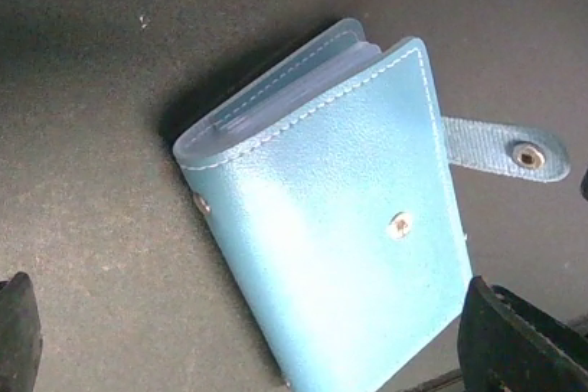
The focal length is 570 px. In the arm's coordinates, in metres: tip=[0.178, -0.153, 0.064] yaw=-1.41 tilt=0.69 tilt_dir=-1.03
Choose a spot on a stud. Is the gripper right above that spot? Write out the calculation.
Stud: pixel (401, 225)
Where the gripper would land: (110, 211)
Gap right in the picture ≈ 0.081 m
Gap up in the picture ≈ -0.016 m
Picture right, in the arm's axes = (cos(yaw), sin(yaw)) = (cos(-1.41), sin(-1.41)) = (0.160, -0.987)
Picture up, in the arm's axes = (-sin(yaw), cos(yaw)) = (0.987, 0.160)
Move = gap right * picture right + gap up * picture up = 0.081 * (0.160, -0.987) + (-0.016) * (0.987, 0.160) = (-0.003, -0.083) m
Target = tip + move = (0.178, -0.153) + (-0.003, -0.083) = (0.175, -0.236) m
Length of the move = sqrt((-0.003)^2 + (-0.083)^2) = 0.083 m
Lined up (within 0.02 m)? 0.083 >= 0.02, so no
